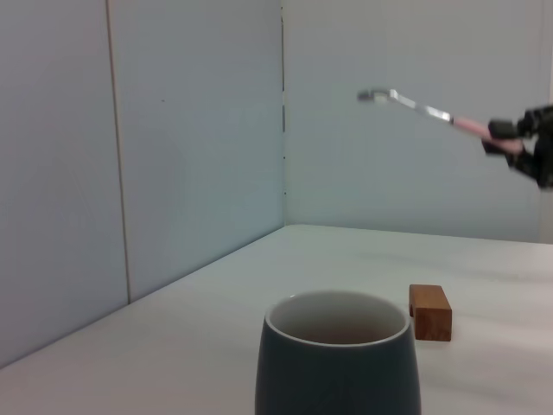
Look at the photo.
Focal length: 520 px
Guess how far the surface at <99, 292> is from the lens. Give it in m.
0.506

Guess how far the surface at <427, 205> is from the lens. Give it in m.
0.809

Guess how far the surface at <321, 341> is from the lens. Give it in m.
0.311

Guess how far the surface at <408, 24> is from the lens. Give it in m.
0.769

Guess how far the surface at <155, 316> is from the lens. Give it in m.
0.517

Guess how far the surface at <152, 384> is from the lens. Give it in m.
0.391

